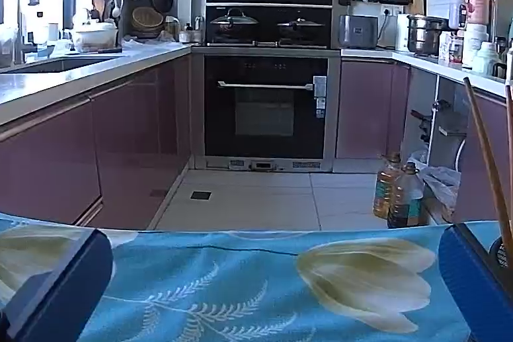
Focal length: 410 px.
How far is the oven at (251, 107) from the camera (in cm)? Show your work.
Physical size ≈ 86.9 cm
Opposite edges: (197, 106), (336, 110)
Size in the image = sqrt((336 - 197)^2 + (110 - 106)^2) = 139 px
Depth = focal length * physical size / size in the image = 410 * 86.9 / 139 = 256.3 cm
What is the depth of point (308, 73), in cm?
247.7
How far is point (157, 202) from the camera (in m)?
1.83
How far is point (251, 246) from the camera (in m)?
0.37
